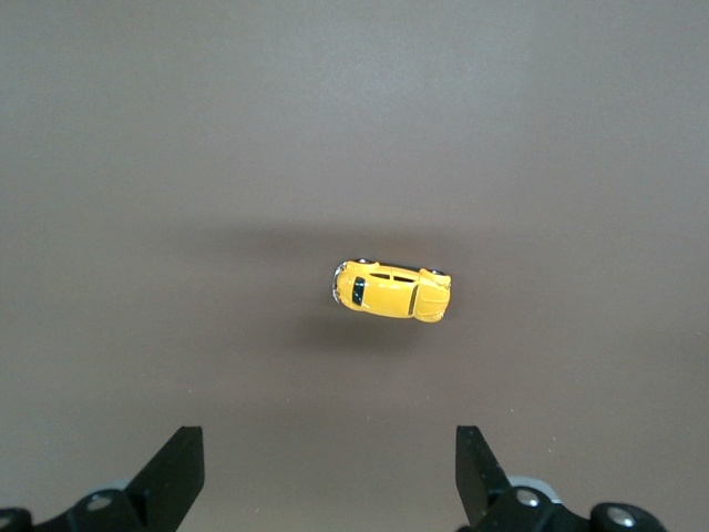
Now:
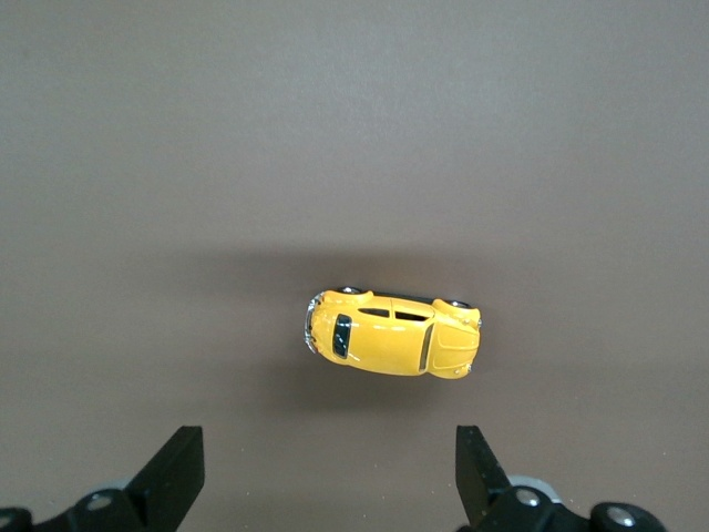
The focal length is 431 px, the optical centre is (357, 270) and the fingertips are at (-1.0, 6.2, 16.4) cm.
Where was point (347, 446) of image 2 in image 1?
[356, 368]
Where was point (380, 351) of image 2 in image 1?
[383, 302]
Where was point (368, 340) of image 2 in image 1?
[375, 294]
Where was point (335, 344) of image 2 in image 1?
[353, 297]
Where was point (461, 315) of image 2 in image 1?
[437, 279]
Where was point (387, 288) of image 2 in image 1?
[389, 260]
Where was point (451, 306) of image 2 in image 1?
[431, 273]
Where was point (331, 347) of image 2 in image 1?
[351, 299]
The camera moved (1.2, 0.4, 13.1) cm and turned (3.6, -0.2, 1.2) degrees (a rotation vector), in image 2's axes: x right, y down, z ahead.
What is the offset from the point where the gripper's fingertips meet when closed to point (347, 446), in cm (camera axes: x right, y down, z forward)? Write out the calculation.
In image 1: (356, 368)
Lens distortion: small
With the camera's turn undone = (356, 368) rotated by (-3.6, 0.2, -1.2) degrees = (360, 397)
Disparity in y = 397 - 446 = -49 px
Pixels from centre = 397 - 270 = 127 px
Depth = (focal length * move down - pixels from centre * move ahead) / disparity = (431 * 0.4 - 127 * 13.1) / (-49) = (172.4 - 1663.7) / (-49) = -1491.3 / (-49) = 30.4 cm
Right of the camera = (x - centre x) * depth / focal length = (347 - 357) * 30.4 / 431 = -0.7 cm
Down from the camera = (y - centre y) * depth / focal length = (446 - 270) * 30.4 / 431 = 12.4 cm
Offset = (right, down, depth) - fingertips = (-0.7, 12.4, 30.4) - (-1.0, 6.2, 16.4) = (0.3, 6.2, 14.0) cm
Between the fingers? no
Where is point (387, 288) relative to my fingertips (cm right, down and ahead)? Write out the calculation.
In image 1: (389, 260)
Lens distortion: small
With the camera's turn undone = (389, 260) rotated by (-3.6, 0.2, -1.2) degrees = (391, 286)
Disparity in x = 391 - 387 = 4 px, too small to triangulate
Depth ~ 27.7 cm
Right of the camera = (x - centre x) * depth / focal length = (387 - 357) * 27.7 / 431 = 1.9 cm
Down from the camera = (y - centre y) * depth / focal length = (288 - 270) * 27.7 / 431 = 1.2 cm
Offset = (right, down, depth) - fingertips = (1.9, 1.2, 27.7) - (-1.0, 6.2, 16.4) = (2.9, -5.0, 11.3) cm
Between the fingers? no
